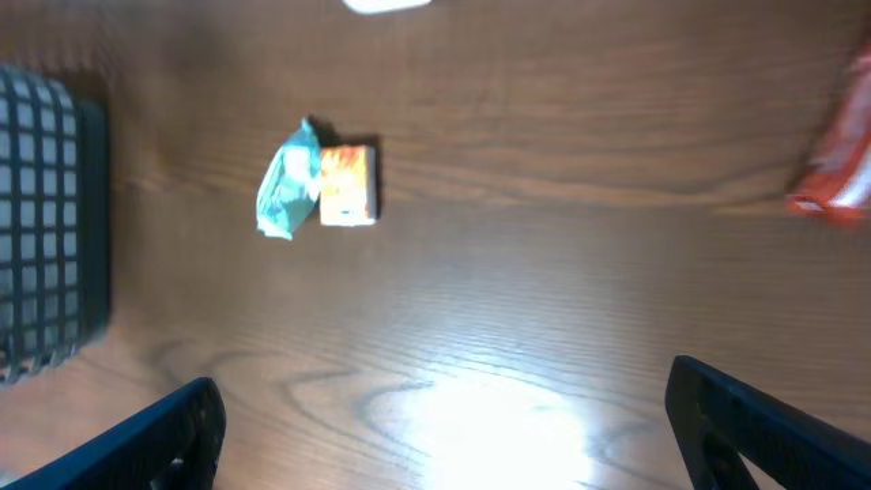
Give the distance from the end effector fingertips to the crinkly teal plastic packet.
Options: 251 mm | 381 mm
381 mm
